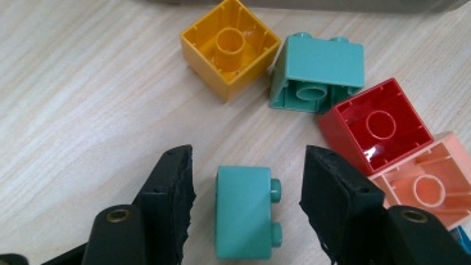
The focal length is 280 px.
[request] Going by the photo, to move the red block located at x=377, y=126 to where the teal block located at x=244, y=212 is, would you go right or left?
[reply] left
[request] Toward the red block located at x=377, y=126 in the image: is the yellow block located at x=230, y=45 moved up or down?
[reply] down
[request] Which side of the image would the pink block located at x=431, y=187 move toward on its way to the yellow block located at x=230, y=45, the left or the right?
[reply] left
